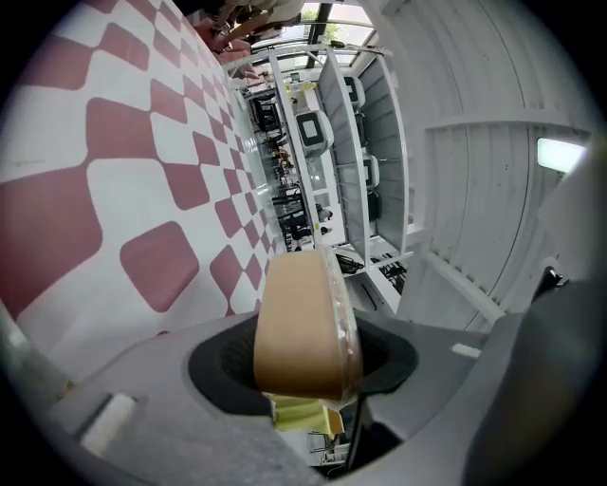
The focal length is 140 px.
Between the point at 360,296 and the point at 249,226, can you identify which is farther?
the point at 360,296

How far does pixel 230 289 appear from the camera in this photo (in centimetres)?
21.7

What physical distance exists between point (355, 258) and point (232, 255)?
66.40 inches

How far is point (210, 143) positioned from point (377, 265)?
1.615 meters

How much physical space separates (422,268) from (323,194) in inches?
234.42

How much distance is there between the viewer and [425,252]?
2.140 metres

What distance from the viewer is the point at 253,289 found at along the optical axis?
0.301m

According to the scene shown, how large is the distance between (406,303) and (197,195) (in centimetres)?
402.8

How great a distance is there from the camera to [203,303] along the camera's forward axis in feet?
0.485

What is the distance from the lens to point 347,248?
72.87 inches

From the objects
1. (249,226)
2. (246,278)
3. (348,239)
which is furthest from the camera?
(348,239)

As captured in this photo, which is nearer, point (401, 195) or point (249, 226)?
point (249, 226)

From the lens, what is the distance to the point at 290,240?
400.8 centimetres

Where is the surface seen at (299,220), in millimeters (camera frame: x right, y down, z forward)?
(-94, -522, 3502)

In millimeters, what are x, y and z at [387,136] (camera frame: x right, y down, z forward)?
(803, -1006, 1062)

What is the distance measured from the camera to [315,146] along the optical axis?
3.031ft

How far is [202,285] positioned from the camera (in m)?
0.156
